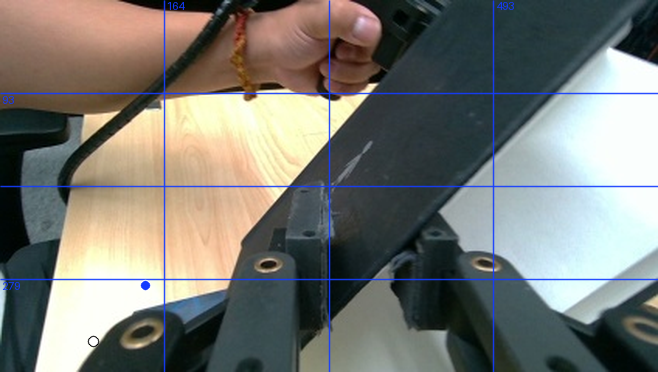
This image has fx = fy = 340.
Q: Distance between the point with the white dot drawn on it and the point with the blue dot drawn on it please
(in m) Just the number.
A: 0.052
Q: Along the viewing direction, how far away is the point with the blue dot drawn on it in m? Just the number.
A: 0.289
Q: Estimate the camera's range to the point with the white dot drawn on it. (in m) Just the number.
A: 0.250
